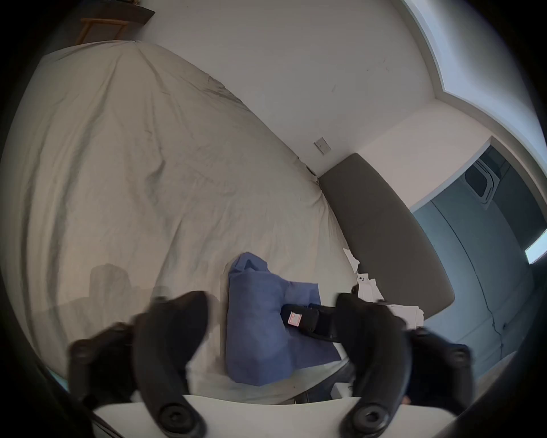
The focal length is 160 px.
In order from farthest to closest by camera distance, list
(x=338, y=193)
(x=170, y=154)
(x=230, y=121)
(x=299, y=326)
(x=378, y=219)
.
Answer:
(x=338, y=193) > (x=378, y=219) > (x=230, y=121) > (x=170, y=154) > (x=299, y=326)

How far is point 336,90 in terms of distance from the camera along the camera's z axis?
0.993 meters

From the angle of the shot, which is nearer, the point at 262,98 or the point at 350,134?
the point at 262,98

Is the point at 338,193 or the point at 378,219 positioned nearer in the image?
the point at 378,219

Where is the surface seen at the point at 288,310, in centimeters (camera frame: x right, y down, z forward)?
(2.2, 14.0, 22.6)

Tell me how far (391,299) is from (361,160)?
115.7 cm

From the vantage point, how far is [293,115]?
1155 millimetres

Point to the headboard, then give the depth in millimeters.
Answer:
[385,236], 875 millimeters

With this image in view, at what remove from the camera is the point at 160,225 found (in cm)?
18.2

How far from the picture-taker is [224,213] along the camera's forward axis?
0.299 metres

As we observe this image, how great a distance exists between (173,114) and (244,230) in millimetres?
362

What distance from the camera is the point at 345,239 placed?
3.517 feet

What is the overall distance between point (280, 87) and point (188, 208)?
1254mm

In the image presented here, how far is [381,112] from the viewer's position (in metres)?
1.109

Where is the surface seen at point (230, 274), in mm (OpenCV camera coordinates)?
(-64, 81, 227)

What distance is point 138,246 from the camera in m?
0.145

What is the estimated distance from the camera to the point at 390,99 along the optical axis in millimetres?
992

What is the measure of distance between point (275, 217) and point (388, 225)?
86.3cm
